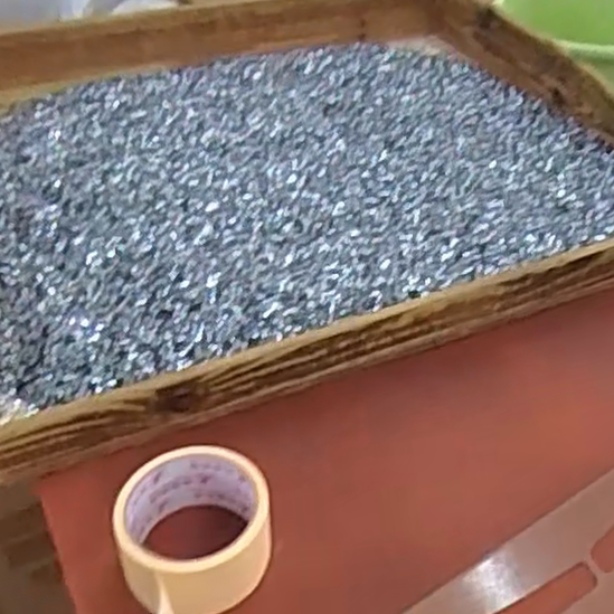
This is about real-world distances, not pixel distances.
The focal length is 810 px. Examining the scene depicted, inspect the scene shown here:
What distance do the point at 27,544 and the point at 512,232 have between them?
2.255ft

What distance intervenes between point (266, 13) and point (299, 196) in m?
0.389

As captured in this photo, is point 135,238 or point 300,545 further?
point 135,238

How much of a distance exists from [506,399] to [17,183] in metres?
0.518

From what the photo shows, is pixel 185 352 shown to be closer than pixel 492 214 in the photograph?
Yes

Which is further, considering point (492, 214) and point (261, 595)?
point (492, 214)

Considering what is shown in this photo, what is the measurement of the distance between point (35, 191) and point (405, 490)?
1.559 feet

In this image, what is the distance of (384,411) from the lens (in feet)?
2.117

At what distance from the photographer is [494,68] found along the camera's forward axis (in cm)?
105.8

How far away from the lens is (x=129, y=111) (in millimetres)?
952

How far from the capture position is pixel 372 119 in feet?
3.099

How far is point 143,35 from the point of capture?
3.355ft

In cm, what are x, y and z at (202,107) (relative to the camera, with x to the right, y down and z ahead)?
(-12.2, -23.6, 96.5)

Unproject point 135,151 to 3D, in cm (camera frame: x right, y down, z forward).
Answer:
(-18.2, -16.8, 88.5)

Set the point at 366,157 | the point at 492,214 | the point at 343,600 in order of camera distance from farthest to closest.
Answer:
the point at 366,157 > the point at 492,214 > the point at 343,600

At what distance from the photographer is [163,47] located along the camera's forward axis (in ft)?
3.393

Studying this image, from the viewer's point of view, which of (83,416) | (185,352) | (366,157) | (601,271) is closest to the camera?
(83,416)

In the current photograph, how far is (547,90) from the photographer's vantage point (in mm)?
1006

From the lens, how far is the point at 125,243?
749 millimetres

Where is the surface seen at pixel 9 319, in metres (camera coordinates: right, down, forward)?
(-0.238, 0.009, 0.674)

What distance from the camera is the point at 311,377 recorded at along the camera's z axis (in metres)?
0.638

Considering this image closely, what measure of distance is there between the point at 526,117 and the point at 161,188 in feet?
1.473

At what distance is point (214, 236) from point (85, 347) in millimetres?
175
